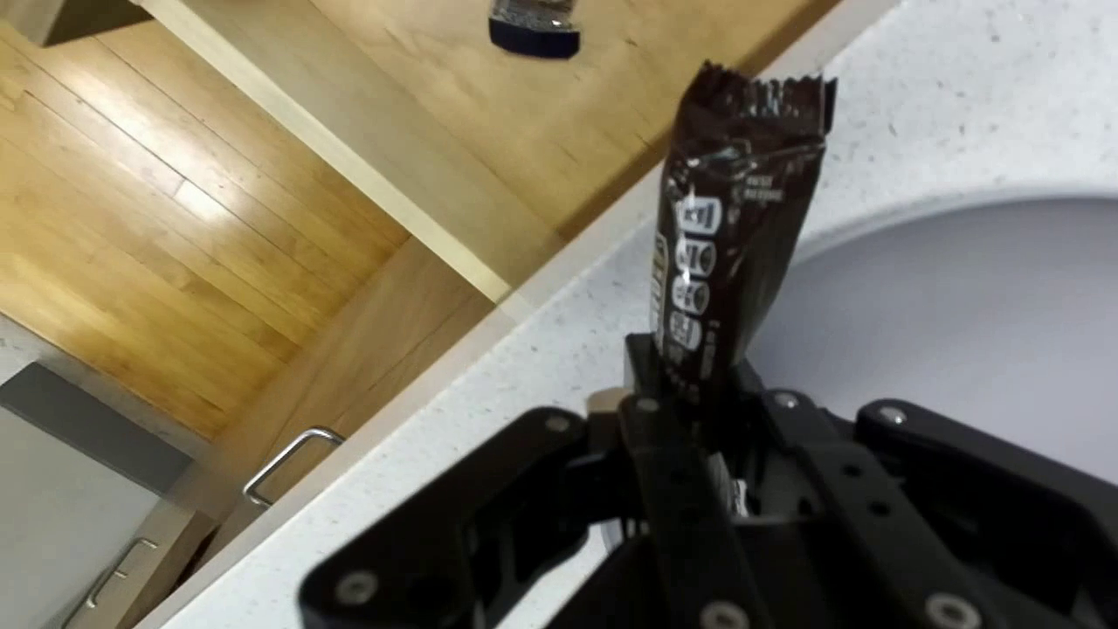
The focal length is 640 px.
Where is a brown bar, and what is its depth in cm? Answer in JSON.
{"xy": [742, 219], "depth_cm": 11.5}
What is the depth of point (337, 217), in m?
1.238
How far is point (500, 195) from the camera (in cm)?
36.0
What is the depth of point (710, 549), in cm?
8.2
